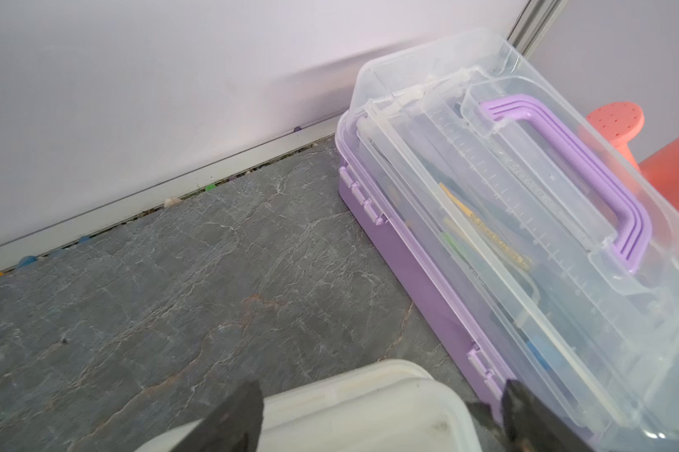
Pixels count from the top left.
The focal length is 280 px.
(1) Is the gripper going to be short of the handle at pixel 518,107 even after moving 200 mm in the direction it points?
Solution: no
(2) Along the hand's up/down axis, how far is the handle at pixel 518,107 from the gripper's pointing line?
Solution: The up/down move of the end effector in its own frame that lines it up with the handle at pixel 518,107 is 76 mm up.
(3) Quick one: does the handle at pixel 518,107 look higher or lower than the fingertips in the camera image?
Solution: In the camera image, the handle at pixel 518,107 appears higher than the fingertips.
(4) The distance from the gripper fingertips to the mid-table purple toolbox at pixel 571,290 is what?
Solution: The gap between the jaw tips and the mid-table purple toolbox is about 135 mm.
